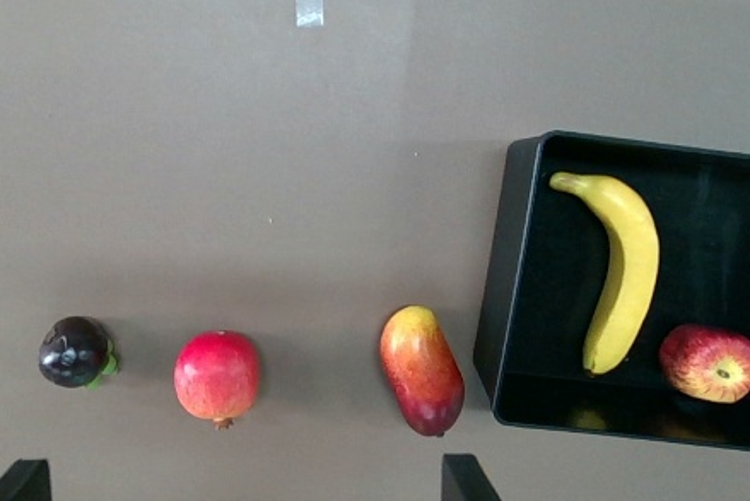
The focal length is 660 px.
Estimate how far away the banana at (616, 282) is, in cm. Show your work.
Real size: about 15.9 cm
Edges: (596, 174), (629, 349)
Size in the image = sqrt((629 - 596)^2 + (349 - 174)^2) = 178 px
Depth = focal length * real size / size in the image = 660 * 15.9 / 178 = 59.0 cm
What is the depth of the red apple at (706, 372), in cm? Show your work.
Real size: about 6.2 cm
Edges: (700, 397), (717, 329)
Size in the image = sqrt((717 - 700)^2 + (397 - 329)^2) = 70 px
Depth = focal length * real size / size in the image = 660 * 6.2 / 70 = 58.5 cm
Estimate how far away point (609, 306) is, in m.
0.59
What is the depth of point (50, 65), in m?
0.59
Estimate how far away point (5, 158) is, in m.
0.60
